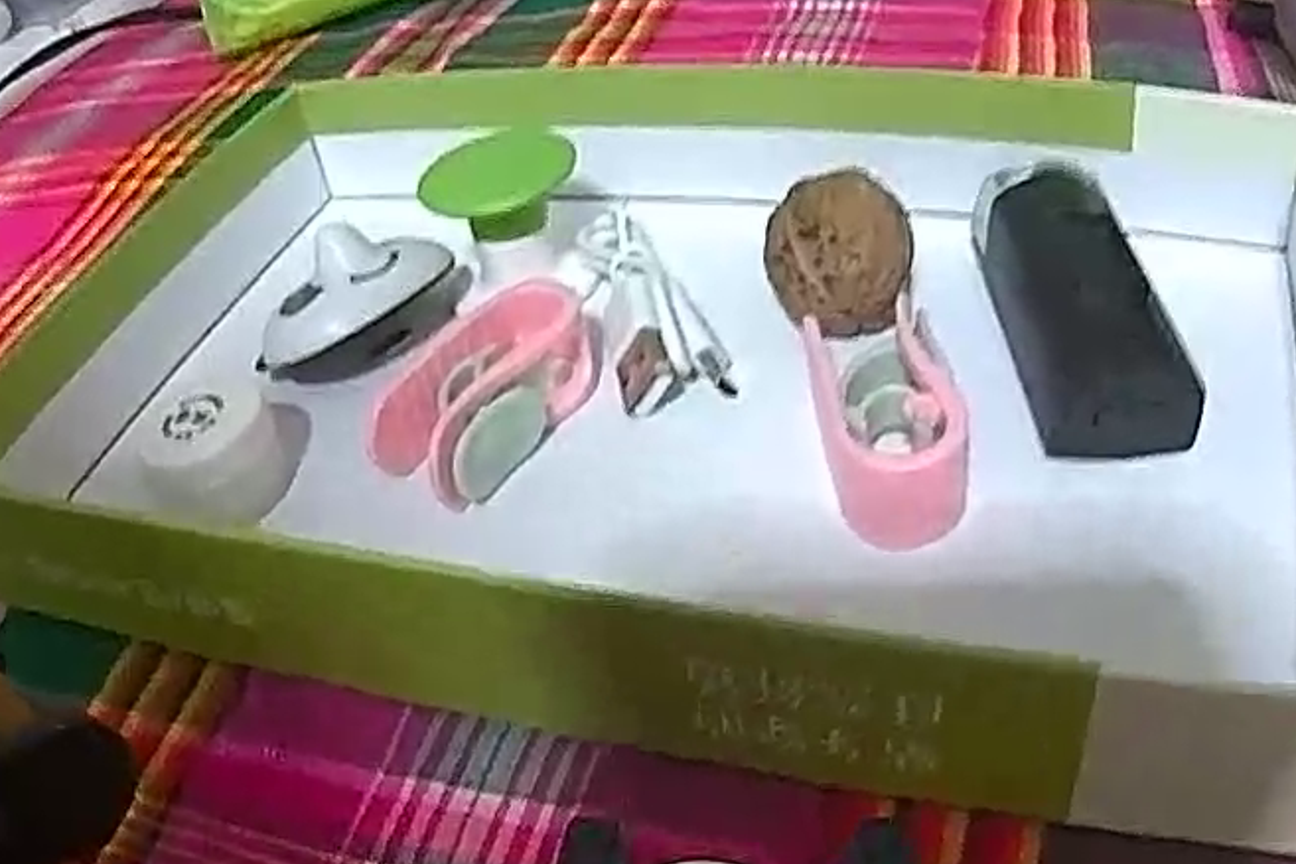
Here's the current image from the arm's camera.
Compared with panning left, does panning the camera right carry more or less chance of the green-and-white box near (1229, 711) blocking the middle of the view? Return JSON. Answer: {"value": "more"}
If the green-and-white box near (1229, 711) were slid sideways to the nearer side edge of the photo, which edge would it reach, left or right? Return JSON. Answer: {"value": "right"}
